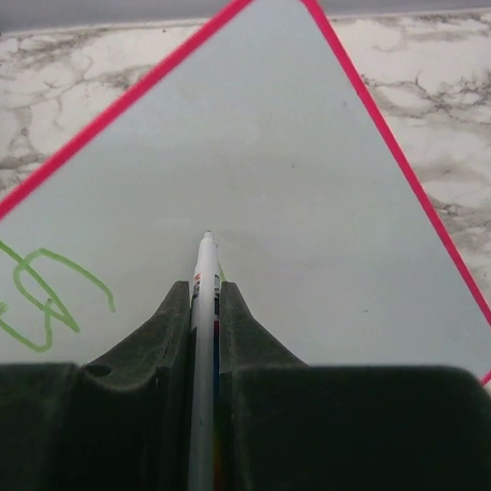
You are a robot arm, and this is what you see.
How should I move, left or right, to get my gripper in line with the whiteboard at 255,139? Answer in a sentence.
For alignment with the whiteboard at 255,139, the direction of travel is right.
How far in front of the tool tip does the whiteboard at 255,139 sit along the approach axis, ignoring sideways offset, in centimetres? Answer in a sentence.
The along-axis distance from the fingertips to the whiteboard at 255,139 works out to 8.2 centimetres.
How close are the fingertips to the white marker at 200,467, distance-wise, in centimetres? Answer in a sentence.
The distance separating the white marker at 200,467 from the fingertips is 7.3 centimetres.
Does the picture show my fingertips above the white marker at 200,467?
Yes.
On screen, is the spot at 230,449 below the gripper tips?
Yes.
